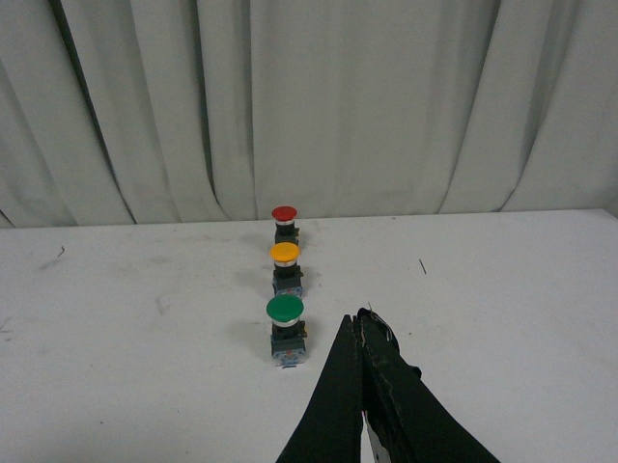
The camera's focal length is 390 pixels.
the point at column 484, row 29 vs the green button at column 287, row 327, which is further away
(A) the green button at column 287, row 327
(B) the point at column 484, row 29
(B) the point at column 484, row 29
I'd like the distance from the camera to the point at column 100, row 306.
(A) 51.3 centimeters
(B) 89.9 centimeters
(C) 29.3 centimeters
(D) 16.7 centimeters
(A) 51.3 centimeters
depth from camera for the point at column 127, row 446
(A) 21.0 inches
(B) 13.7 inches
(B) 13.7 inches
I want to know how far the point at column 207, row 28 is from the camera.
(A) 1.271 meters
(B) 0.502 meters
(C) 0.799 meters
(B) 0.502 meters
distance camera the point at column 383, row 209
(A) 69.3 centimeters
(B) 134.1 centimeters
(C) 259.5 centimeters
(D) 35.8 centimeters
(A) 69.3 centimeters
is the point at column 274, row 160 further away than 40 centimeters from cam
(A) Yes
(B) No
(A) Yes
